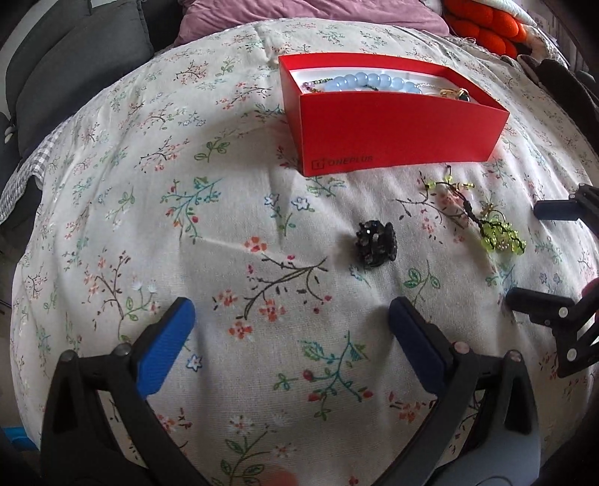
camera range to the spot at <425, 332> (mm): 70
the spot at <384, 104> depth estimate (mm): 104
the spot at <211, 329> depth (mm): 96
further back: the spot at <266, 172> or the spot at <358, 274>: spot at <266, 172>
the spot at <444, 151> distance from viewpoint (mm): 135
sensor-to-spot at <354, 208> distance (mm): 129
